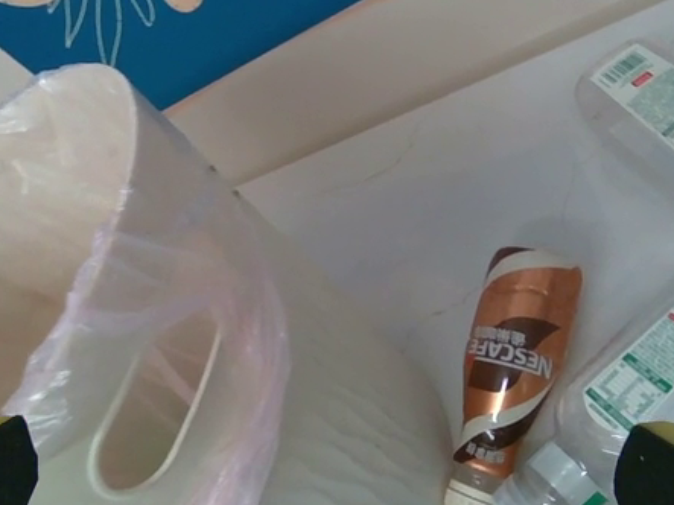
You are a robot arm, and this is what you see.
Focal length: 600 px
In this photo, does pixel (648, 405) lie less than 20 cm from the point the shot was taken from? Yes or no?
Answer:
no
Quick sanity check: pixel (9, 49) more than 71 cm out from the camera? Yes or no?
Answer:
no
Estimate the distance between the camera and pixel (186, 133). Measure in centimetres. Reply in plain English.
Answer:
The depth is 63.5 cm.
Checking: how far is pixel (364, 414) from my camera right now? Measure in centimetres. Reply in plain English.
Answer:
Looks like 29.2 cm.
